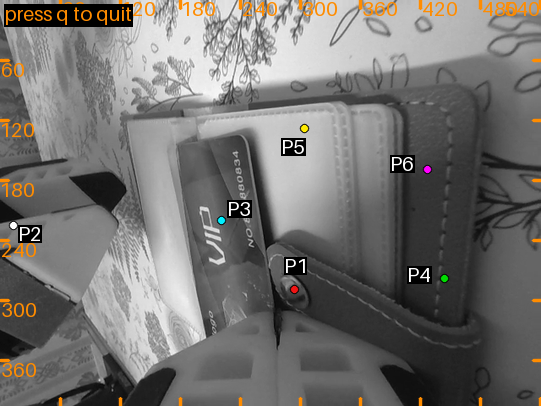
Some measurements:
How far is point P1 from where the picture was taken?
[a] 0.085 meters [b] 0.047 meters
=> [a] 0.085 meters
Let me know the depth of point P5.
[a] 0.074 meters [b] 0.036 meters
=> [a] 0.074 meters
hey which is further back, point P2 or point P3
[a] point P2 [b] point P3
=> [a] point P2
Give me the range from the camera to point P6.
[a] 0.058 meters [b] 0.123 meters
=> [a] 0.058 meters
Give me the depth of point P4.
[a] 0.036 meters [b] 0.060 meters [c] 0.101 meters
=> [b] 0.060 meters
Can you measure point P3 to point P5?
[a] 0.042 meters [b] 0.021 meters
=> [a] 0.042 meters
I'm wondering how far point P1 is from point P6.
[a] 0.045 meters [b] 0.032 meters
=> [a] 0.045 meters
